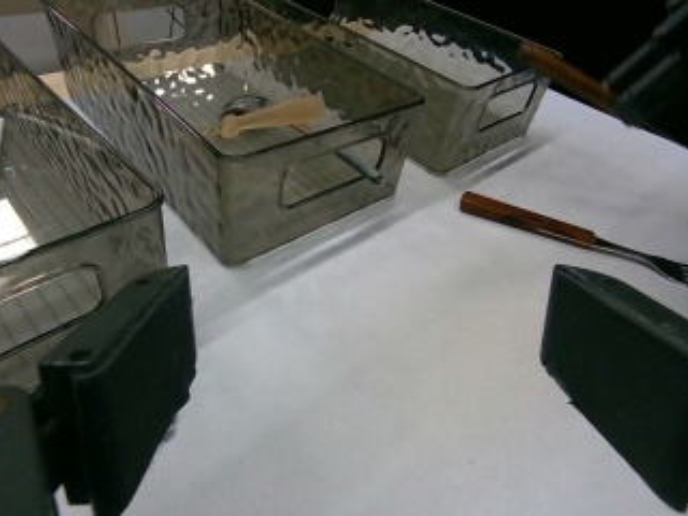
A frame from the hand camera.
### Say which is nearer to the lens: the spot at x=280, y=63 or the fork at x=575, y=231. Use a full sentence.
Between the spot at x=280, y=63 and the fork at x=575, y=231, the one closer to the camera is the fork at x=575, y=231.

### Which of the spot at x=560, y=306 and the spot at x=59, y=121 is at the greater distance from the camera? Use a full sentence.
When the spot at x=560, y=306 and the spot at x=59, y=121 are compared by camera distance, the farther is the spot at x=59, y=121.

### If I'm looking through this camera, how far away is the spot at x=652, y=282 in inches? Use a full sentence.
From the lens, the spot at x=652, y=282 is about 12.9 inches away.

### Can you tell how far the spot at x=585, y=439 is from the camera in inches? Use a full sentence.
The camera is separated from the spot at x=585, y=439 by 9.0 inches.

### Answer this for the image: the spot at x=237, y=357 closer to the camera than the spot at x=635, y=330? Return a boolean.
False

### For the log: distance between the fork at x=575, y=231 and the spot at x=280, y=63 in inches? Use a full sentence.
Taking depth into account, the fork at x=575, y=231 and the spot at x=280, y=63 are 10.8 inches apart.

